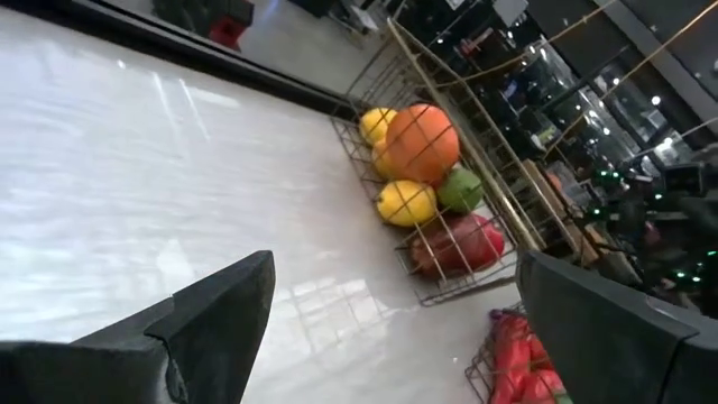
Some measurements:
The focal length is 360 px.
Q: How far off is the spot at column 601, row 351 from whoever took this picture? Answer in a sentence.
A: It's roughly 7.3 centimeters from the lens.
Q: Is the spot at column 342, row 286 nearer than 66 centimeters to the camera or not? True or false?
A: True.
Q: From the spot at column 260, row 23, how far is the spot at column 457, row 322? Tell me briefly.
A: Estimated: 267.1 centimeters.
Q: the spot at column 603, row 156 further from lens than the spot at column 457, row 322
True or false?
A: True.
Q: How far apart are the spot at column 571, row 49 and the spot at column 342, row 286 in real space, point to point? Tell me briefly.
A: Around 491.7 centimeters, point to point.
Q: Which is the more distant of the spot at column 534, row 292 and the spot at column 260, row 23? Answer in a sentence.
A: The spot at column 260, row 23 is further away.
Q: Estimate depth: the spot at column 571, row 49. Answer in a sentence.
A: I'd estimate 413.9 centimeters.
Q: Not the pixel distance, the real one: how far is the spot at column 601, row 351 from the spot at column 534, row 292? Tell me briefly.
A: ~2.4 centimeters
